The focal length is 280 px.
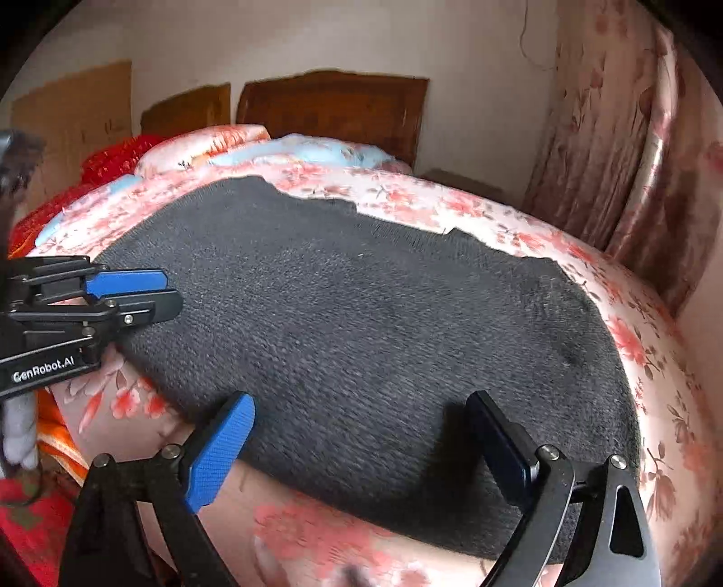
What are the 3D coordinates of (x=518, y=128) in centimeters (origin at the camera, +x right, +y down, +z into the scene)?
(95.6, -112.2, 119.0)

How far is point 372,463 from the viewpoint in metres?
0.093

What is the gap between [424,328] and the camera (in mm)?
148

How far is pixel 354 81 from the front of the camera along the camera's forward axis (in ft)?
4.481

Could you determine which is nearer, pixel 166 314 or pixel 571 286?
pixel 166 314

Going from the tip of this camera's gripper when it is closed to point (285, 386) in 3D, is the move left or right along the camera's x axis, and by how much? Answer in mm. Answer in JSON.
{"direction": "left", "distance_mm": 33}

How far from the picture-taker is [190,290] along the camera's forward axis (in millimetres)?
155

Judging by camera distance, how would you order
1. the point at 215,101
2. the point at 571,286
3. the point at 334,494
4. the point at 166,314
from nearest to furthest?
the point at 334,494 < the point at 166,314 < the point at 571,286 < the point at 215,101

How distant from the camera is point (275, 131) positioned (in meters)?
1.743

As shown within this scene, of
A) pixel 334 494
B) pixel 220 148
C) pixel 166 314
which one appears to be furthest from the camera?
pixel 220 148

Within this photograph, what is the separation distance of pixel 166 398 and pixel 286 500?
0.304 ft

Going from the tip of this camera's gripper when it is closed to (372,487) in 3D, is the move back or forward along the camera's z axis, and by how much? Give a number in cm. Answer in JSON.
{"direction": "back", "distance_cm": 4.1}

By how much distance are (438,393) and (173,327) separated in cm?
14.4

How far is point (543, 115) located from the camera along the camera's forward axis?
1053 mm

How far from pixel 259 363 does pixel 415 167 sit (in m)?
1.893

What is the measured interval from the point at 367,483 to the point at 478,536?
0.052m

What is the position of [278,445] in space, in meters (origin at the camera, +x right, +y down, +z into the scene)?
(-0.032, 0.052, 0.098)

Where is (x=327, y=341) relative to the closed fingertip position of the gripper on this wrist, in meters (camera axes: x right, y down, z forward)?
(-0.017, -0.023, 0.006)

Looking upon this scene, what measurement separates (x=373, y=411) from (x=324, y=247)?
133mm

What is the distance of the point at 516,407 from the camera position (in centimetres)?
11.4

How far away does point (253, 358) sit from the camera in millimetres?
123

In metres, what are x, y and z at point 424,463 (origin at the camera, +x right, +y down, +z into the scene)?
(0.025, 0.057, 0.093)

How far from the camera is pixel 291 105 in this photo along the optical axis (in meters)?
1.592

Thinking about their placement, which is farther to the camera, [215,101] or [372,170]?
[215,101]

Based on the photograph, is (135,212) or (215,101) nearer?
(135,212)

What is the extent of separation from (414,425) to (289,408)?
0.168 feet

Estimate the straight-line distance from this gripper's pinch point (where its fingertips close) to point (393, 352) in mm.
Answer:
24
